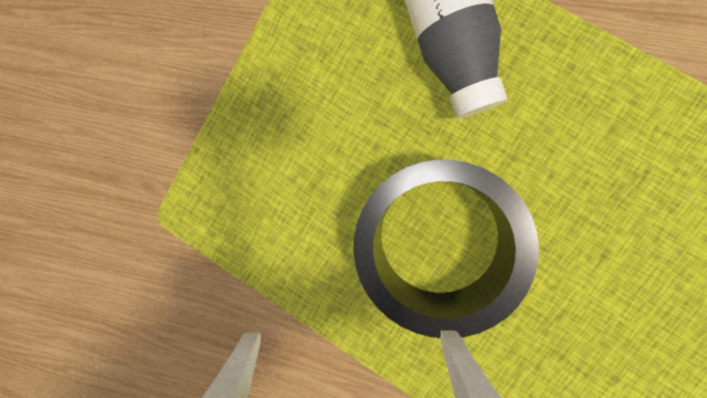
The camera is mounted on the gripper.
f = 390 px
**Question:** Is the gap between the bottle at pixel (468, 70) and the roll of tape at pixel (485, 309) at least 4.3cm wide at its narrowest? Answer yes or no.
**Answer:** no

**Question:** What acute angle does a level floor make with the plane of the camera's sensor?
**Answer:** 10°

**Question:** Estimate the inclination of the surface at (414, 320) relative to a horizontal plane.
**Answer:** 1°

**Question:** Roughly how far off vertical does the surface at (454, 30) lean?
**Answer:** 77°

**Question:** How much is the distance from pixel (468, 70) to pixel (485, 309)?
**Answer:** 13.0cm

